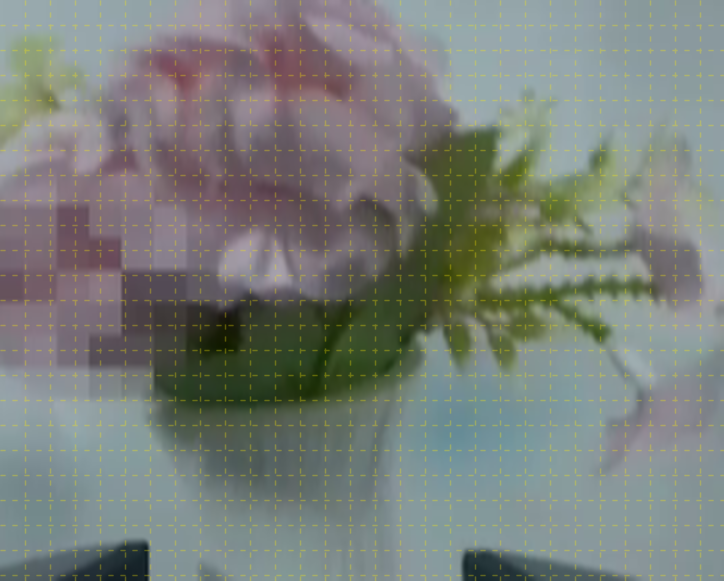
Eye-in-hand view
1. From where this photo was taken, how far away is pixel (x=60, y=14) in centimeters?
41.3 cm
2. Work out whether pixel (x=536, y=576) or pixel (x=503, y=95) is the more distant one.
pixel (x=503, y=95)
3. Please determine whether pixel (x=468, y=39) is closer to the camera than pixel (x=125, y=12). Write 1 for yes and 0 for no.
0
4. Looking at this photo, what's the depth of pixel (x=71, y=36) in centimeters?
42.1 cm
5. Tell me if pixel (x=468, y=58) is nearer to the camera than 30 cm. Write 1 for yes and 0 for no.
0
